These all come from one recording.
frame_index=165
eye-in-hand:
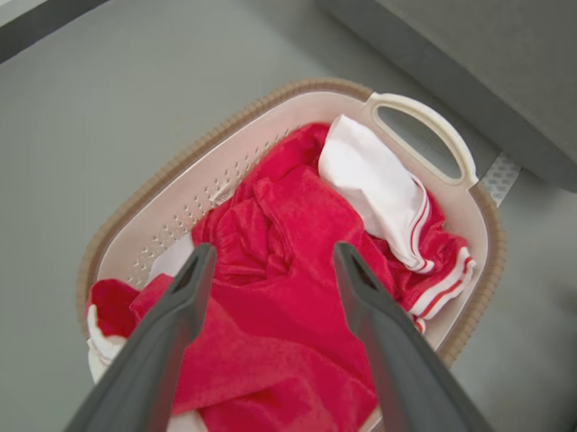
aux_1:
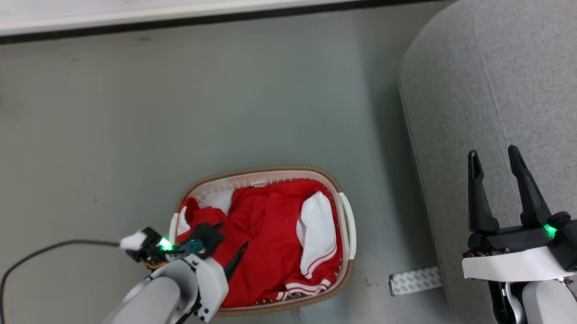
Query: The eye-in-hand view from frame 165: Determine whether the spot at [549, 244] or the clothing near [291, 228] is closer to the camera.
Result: clothing near [291, 228]
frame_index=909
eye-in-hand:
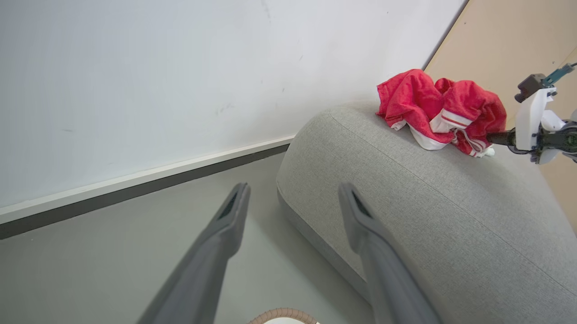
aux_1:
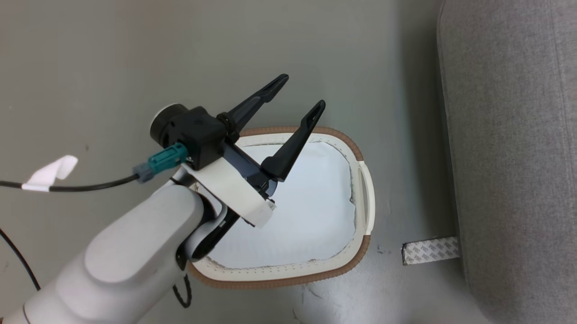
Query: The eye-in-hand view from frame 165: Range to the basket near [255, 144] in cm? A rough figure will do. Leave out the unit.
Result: 28
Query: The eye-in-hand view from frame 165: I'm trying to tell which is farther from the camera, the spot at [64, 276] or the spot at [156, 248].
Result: spot at [64, 276]
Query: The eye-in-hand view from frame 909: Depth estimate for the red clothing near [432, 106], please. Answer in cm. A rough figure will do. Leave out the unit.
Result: 38
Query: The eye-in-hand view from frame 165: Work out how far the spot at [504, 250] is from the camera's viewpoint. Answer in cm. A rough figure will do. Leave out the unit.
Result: 23
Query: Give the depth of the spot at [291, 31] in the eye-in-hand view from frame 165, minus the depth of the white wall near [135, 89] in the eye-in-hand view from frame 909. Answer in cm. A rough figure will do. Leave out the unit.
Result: 12
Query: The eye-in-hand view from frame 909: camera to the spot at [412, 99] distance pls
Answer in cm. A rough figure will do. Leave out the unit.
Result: 39
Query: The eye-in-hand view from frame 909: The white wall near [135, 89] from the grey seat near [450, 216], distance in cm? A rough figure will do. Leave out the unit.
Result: 55
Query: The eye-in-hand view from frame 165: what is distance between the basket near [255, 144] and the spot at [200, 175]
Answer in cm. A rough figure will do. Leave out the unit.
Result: 6
